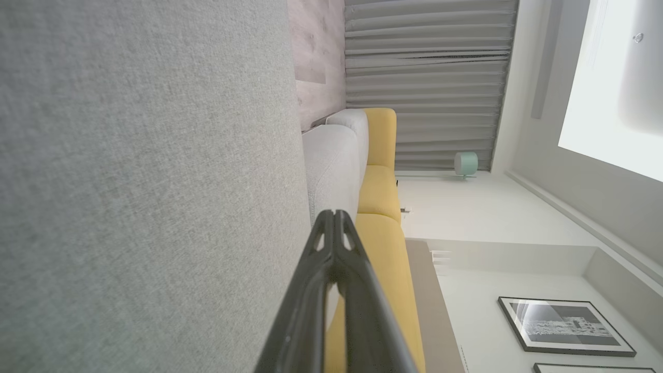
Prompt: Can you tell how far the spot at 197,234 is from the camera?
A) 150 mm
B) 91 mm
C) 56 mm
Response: A

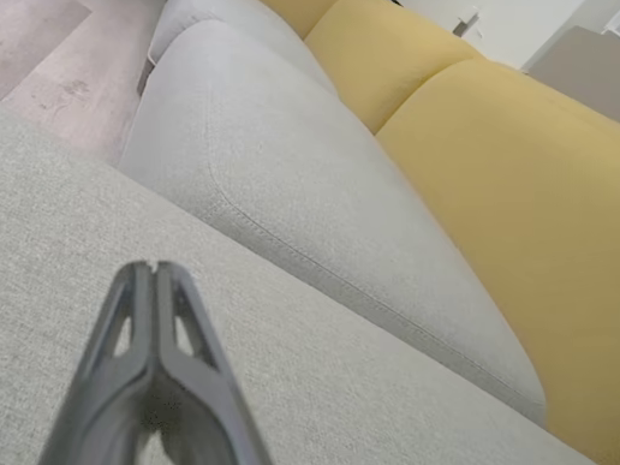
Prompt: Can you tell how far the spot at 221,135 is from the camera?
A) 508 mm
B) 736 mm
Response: B

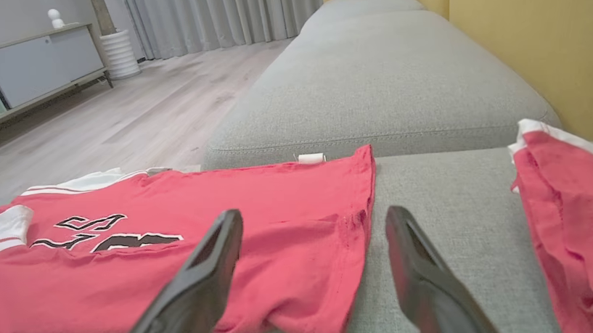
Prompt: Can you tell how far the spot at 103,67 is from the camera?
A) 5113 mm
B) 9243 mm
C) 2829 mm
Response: C

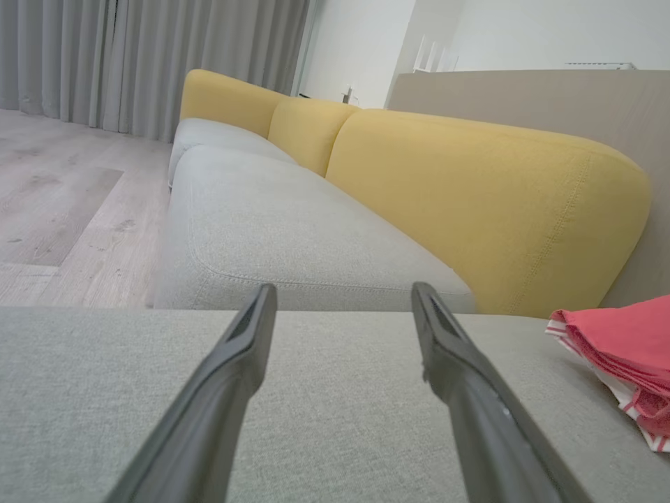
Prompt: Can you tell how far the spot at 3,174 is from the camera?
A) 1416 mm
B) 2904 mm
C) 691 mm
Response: A

